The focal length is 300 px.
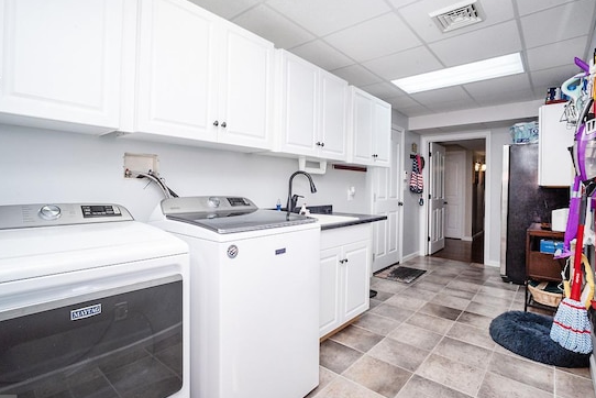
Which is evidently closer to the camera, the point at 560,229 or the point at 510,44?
the point at 510,44

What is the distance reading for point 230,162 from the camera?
2309mm

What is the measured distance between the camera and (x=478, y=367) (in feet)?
6.96

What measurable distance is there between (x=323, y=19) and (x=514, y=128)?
336cm

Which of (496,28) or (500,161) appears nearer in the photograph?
(496,28)

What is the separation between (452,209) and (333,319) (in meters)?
6.30

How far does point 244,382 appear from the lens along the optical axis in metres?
1.42

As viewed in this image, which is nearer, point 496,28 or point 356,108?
point 496,28

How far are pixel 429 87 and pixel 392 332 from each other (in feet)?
9.03

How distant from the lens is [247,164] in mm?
2454

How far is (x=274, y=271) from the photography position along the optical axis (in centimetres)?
151

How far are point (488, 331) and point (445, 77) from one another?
8.39 feet

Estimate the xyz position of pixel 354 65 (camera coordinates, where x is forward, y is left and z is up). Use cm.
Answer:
(292, -56, 133)

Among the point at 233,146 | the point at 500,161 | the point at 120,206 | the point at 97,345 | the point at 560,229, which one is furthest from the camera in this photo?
the point at 500,161

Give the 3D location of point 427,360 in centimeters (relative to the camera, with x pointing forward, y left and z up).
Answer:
(219, -91, -114)

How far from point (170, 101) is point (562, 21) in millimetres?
2713

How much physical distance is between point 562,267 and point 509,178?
1333mm

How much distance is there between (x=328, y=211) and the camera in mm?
3326

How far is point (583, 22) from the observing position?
2.10 meters

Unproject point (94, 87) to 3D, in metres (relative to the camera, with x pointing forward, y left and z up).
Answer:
(1.29, 0.91, 0.50)

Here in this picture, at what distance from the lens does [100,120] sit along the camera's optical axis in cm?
132

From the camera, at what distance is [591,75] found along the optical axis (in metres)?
1.63

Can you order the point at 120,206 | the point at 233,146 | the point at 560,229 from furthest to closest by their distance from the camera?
the point at 560,229 → the point at 233,146 → the point at 120,206
